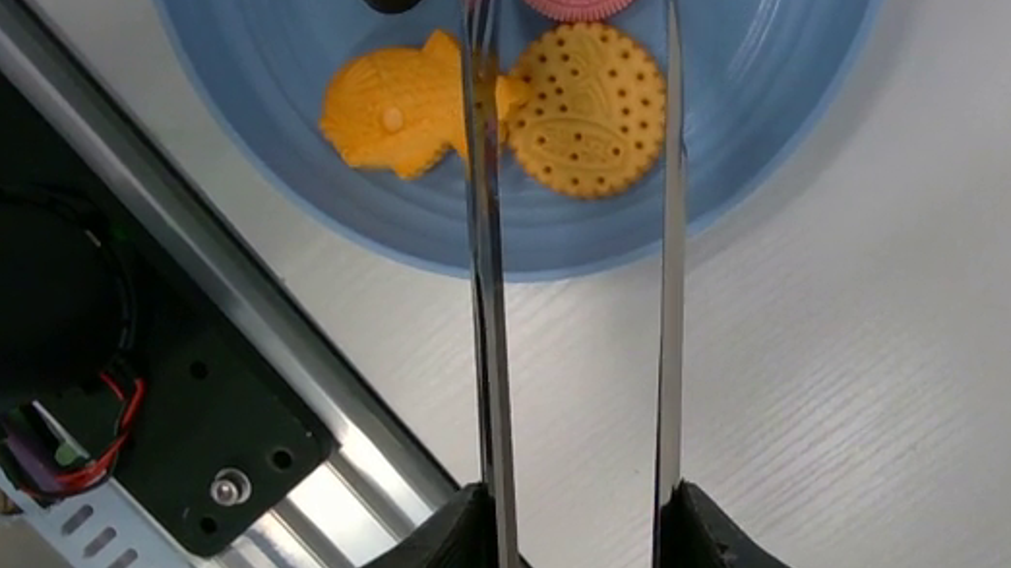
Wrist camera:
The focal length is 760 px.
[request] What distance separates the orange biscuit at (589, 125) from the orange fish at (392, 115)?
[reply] around 5.4 cm
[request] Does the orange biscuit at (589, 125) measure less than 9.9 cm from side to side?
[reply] yes
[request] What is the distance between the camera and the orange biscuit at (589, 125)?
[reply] around 20.8 cm
